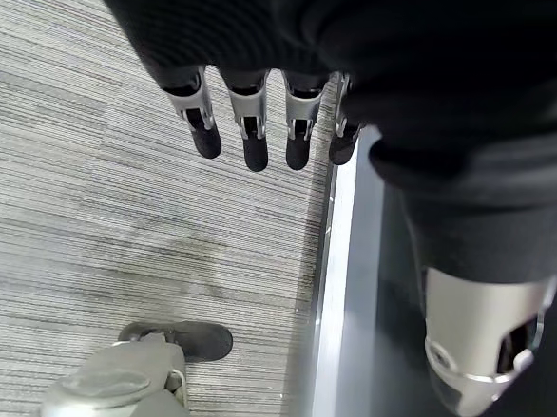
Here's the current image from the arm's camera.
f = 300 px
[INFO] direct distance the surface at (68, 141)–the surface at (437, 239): 601 mm
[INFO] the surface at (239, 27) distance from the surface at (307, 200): 561 mm
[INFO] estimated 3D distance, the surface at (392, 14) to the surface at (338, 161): 141 mm
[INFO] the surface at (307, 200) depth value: 623 mm
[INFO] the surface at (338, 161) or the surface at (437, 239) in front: the surface at (437, 239)
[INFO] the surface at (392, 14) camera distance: 48 mm
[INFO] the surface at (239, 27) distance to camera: 67 mm
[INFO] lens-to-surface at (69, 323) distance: 453 mm
